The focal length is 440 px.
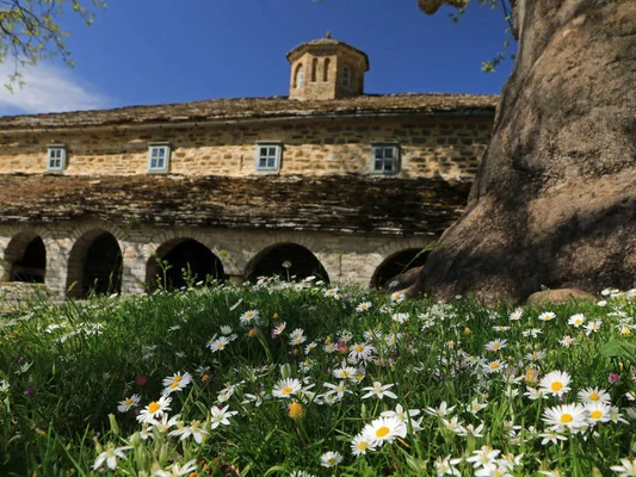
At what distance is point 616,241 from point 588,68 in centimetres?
209

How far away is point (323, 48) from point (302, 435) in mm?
19002

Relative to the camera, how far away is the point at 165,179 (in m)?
13.6

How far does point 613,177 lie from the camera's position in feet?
13.6

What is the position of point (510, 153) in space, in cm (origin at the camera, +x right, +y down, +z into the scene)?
(224, -99, 511)

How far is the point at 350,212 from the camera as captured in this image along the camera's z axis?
10452mm

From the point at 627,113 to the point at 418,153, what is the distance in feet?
26.6

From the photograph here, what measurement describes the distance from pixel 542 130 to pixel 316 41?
15.3m

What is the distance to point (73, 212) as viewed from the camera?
12.0m

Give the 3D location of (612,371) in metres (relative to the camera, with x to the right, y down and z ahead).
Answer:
(1.06, 0.48, 1.56)

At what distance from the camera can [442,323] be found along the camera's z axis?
243 cm

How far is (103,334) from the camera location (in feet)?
9.09

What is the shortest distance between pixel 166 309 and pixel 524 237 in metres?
3.35

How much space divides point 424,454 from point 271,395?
0.56 m

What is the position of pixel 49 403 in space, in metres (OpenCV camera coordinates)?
(-1.10, 0.67, 1.84)

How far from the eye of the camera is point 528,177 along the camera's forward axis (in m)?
4.77

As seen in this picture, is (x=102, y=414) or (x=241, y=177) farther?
(x=241, y=177)

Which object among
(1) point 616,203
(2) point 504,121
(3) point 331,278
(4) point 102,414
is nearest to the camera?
(4) point 102,414

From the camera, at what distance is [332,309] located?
2.82 m

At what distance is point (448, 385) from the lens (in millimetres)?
1418

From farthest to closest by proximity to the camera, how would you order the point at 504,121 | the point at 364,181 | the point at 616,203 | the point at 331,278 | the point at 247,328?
the point at 364,181 → the point at 331,278 → the point at 504,121 → the point at 616,203 → the point at 247,328

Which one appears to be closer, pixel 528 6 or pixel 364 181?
pixel 528 6

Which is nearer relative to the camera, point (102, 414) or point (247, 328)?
point (102, 414)
